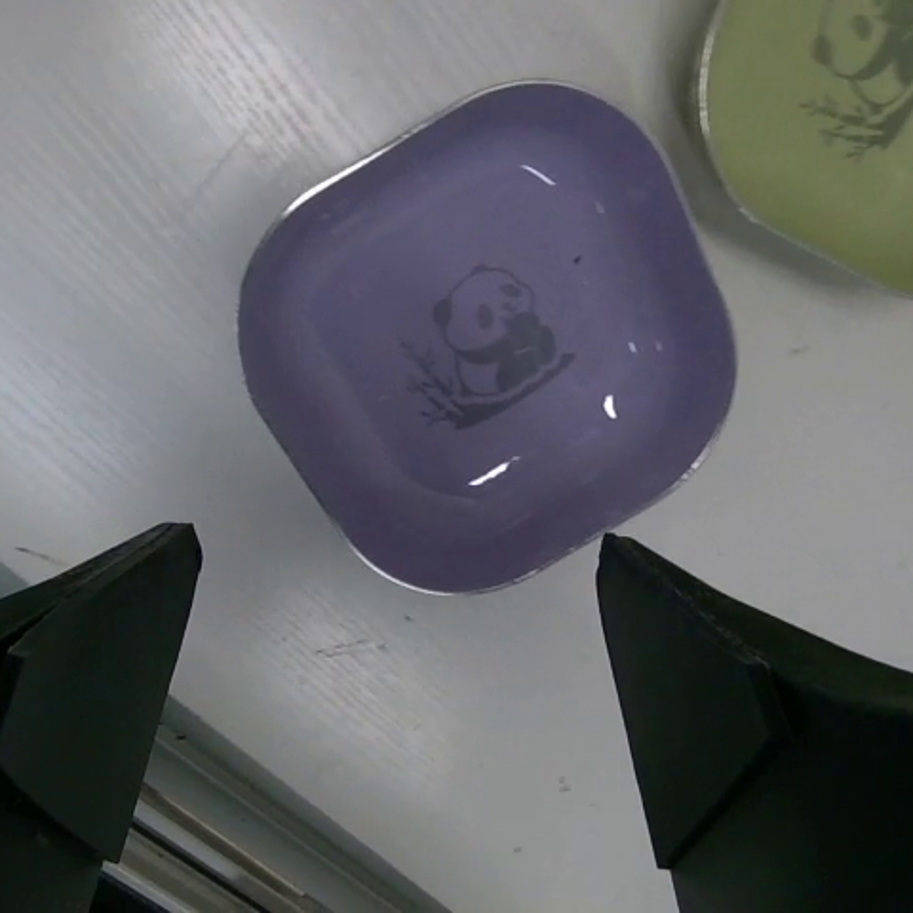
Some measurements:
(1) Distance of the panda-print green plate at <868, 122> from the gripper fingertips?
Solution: 9in
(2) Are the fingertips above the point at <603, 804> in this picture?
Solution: yes
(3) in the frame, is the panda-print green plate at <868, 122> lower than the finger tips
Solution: no
